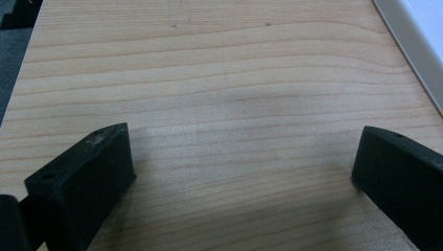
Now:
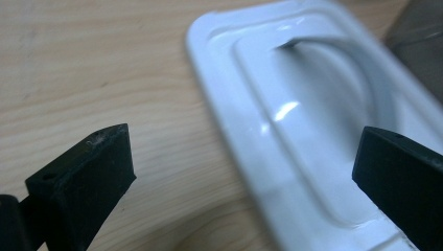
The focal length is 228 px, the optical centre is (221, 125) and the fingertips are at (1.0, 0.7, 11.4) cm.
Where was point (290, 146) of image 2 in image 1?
out of view
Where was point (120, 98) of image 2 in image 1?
[290, 45]
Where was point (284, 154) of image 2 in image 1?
out of view
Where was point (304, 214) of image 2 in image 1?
out of view
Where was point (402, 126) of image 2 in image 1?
out of view
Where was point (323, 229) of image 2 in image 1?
out of view
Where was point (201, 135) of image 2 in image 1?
[413, 111]
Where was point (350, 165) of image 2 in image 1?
out of view
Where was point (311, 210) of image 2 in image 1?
out of view
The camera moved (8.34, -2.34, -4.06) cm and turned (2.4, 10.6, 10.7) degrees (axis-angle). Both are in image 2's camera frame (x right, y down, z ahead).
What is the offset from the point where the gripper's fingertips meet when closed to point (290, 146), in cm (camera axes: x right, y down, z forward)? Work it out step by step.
Same point in image 1: out of view, so can't triangulate
Estimated depth ≈ 16.7 cm
Right of the camera = (x − centre x) × depth / focal length = (290 − 221) × 16.7 / 228 = 5.1 cm
Down from the camera = (y − centre y) × depth / focal length = (146 − 125) × 16.7 / 228 = 1.5 cm
Offset = (right, down, depth) − fingertips = (5.1, 1.5, 16.7) − (1.0, 0.7, 11.4) = (4.1, 0.8, 5.3) cm
Would the fingertips close on that exact spot? no
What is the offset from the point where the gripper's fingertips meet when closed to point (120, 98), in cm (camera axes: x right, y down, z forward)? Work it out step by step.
Same point in image 1: (290, 45)
Lens distortion: small
Without the rotation = (290, 45) rotated by (-2.4, -10.6, -10.7) degrees = (231, 51)
Disparity in x = 231 − 120 = 111 px
Pixels from centre = 231 − 221 = 10 px
Depth = (focal length × move right − pixels from centre × move ahead) / disparity = (228 × 8.34 − 10 × (-4.06)) / 111 = (1901.52 − (-40.6)) / 111 = 1942.12 / 111 = 17.5 cm
Right of the camera = (x − centre x) × depth / focal length = (120 − 221) × 17.5 / 228 = -7.8 cm
Down from the camera = (y − centre y) × depth / focal length = (98 − 125) × 17.5 / 228 = -2.1 cm
Offset = (right, down, depth) − fingertips = (-7.8, -2.1, 17.5) − (1.0, 0.7, 11.4) = (-8.8, -2.8, 6.1) cm
Would the fingertips close on that exact spot? no
